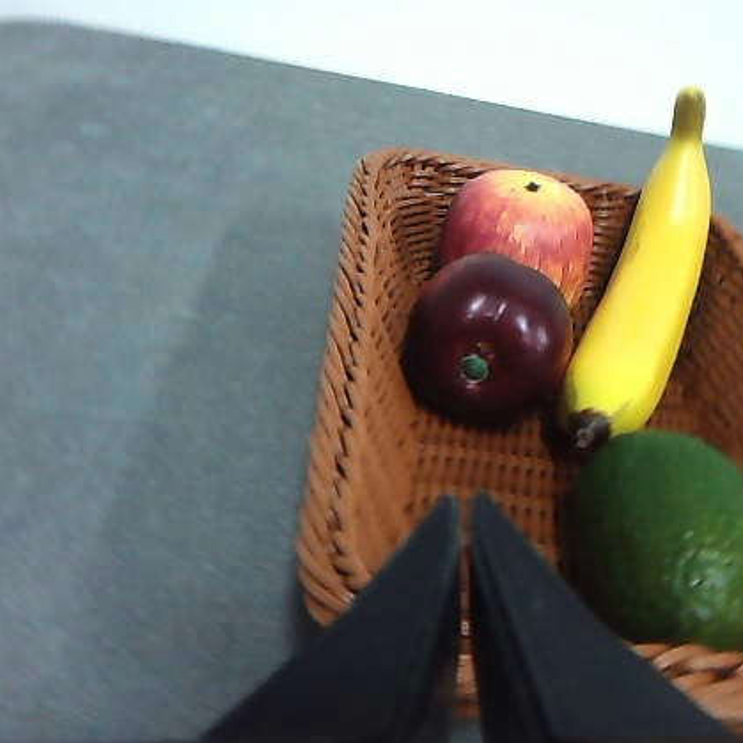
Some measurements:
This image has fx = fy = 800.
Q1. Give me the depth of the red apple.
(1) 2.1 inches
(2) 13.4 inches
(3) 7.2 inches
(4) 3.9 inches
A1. 2

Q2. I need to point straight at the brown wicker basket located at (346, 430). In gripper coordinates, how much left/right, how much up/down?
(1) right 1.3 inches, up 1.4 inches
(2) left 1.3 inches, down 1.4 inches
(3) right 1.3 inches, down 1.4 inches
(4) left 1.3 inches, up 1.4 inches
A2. 2

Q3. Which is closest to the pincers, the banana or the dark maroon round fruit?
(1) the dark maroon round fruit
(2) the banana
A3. 1

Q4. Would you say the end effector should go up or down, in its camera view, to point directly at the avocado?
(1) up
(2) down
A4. 2

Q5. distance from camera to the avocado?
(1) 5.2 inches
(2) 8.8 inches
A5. 2

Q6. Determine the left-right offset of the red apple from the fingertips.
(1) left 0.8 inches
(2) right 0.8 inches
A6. 2

